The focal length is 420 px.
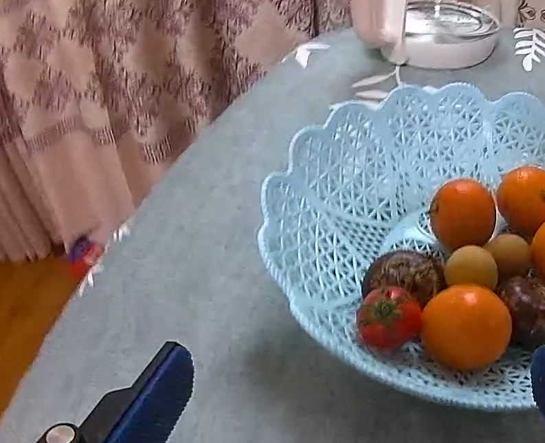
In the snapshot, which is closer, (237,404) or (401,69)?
(237,404)

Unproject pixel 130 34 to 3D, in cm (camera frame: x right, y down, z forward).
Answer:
(-27.8, -34.0, 70.5)

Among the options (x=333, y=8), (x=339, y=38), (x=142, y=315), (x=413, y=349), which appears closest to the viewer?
(x=413, y=349)

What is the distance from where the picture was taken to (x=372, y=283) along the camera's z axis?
0.193m

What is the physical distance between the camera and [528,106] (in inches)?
9.12

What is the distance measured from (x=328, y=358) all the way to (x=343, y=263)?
0.051 meters

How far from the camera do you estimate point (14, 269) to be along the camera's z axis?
1452mm

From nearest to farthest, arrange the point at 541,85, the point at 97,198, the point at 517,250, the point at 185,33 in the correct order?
1. the point at 517,250
2. the point at 541,85
3. the point at 185,33
4. the point at 97,198

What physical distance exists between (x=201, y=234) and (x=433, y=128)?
165mm

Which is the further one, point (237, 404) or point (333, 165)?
point (333, 165)

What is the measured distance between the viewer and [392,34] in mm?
391

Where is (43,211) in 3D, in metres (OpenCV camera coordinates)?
(-0.827, -0.037, 1.356)

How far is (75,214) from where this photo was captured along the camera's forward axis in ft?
4.069

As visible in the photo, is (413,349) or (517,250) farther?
(517,250)

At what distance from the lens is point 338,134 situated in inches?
9.74

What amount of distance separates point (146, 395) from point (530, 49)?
0.522m

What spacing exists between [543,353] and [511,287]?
0.283ft

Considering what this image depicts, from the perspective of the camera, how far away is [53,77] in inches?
39.31

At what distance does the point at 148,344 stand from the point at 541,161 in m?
0.261

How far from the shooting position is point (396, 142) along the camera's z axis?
0.259 metres

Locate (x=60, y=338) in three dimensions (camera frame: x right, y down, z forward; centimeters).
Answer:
(-13.2, 6.8, 22.7)

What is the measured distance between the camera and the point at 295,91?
380mm

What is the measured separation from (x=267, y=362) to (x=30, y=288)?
148.1 cm
